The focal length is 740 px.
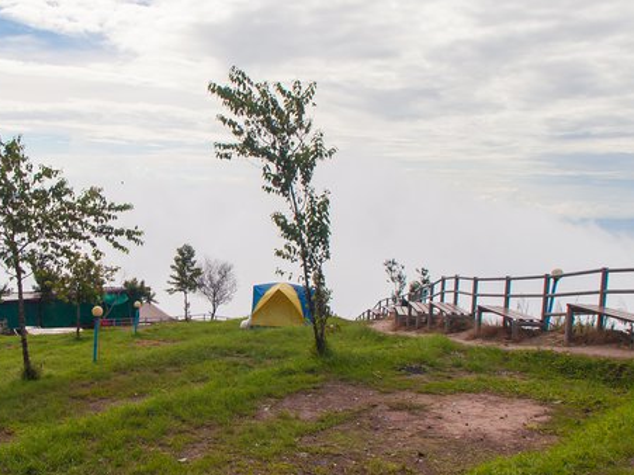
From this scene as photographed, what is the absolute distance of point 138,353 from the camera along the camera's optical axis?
56.5 ft

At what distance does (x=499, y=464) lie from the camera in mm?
7559

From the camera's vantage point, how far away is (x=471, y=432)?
31.4 ft

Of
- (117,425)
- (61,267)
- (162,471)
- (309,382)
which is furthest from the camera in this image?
(61,267)

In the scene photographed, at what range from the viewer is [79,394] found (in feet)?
41.5

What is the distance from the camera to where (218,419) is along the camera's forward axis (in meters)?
10.2

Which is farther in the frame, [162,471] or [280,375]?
[280,375]

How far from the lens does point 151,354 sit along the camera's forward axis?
1618 cm

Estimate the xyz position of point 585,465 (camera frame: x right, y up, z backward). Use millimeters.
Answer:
(2349, -2056, -7168)

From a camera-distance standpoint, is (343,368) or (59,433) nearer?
(59,433)

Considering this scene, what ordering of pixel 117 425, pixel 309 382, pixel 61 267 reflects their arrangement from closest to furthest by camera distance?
pixel 117 425 → pixel 309 382 → pixel 61 267

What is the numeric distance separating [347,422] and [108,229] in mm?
8084

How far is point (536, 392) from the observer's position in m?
11.5

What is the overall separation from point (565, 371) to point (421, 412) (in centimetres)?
347

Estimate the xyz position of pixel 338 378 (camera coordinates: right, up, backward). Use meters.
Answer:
(0.28, -2.43, -12.97)

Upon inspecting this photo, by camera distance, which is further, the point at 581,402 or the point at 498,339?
the point at 498,339

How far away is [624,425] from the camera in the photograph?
8.54 meters

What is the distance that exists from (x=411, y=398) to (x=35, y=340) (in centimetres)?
2017

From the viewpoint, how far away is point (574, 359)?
43.1 ft

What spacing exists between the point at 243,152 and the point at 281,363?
432 centimetres

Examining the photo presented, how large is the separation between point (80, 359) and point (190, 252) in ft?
133

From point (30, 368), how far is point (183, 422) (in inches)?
232

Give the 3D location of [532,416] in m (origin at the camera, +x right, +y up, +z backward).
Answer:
(2.71, -2.33, -10.24)
